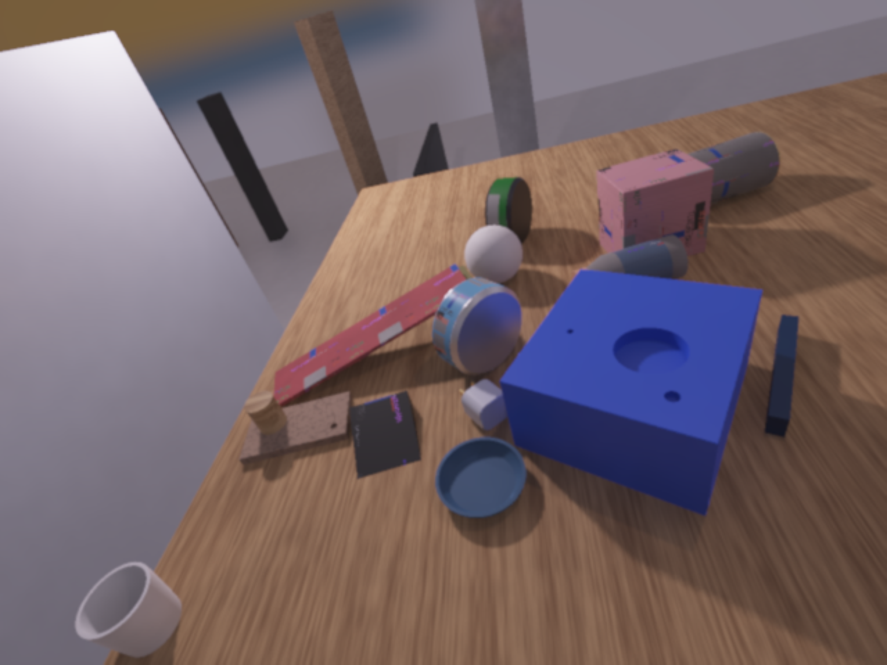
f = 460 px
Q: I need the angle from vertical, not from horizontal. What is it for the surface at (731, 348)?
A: 90 deg
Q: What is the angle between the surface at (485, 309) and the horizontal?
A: 90 deg
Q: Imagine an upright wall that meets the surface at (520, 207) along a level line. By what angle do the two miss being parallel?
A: 0 deg
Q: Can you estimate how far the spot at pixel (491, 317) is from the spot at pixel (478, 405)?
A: 8.0 cm
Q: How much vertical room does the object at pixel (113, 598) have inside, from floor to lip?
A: 3.9 cm
